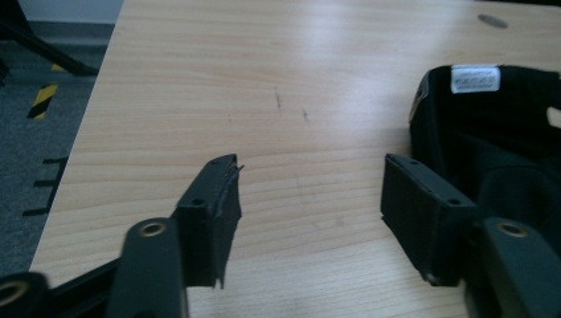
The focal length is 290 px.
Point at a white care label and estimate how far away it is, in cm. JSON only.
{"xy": [475, 78], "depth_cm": 20.5}
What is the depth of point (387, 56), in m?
0.34
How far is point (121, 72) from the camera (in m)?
0.25
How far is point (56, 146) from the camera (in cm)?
103.9
